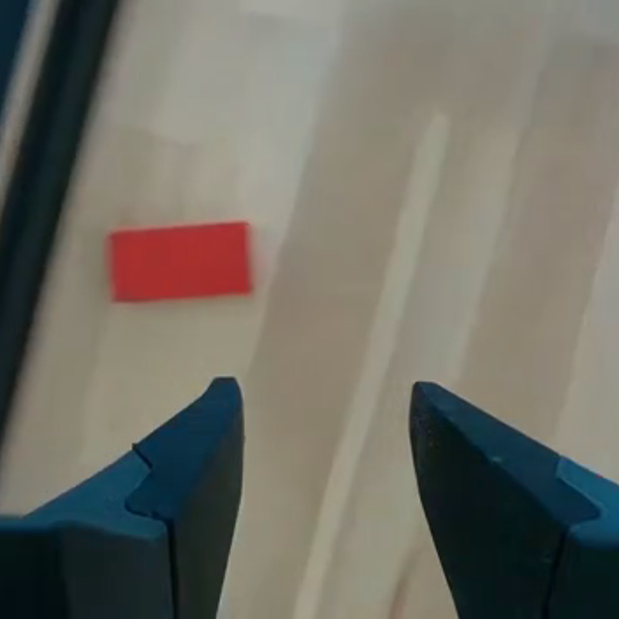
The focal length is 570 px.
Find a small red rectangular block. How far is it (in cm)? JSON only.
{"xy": [185, 261], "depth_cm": 24.4}
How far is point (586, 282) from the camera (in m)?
0.26
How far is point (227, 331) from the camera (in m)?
0.26
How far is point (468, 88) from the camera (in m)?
0.26
